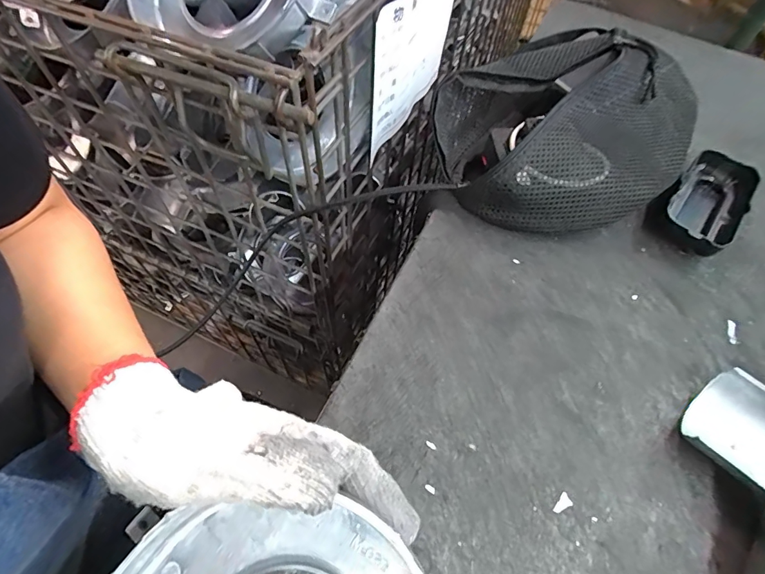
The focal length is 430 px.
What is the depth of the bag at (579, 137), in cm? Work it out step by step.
Edges: (433, 127), (695, 127)
True size ≈ 22.9 cm
Size in the image = 695 − 433 = 262 px
Distance = focal length × true size / size in the image = 430 × 22.9 / 262 = 37.6 cm
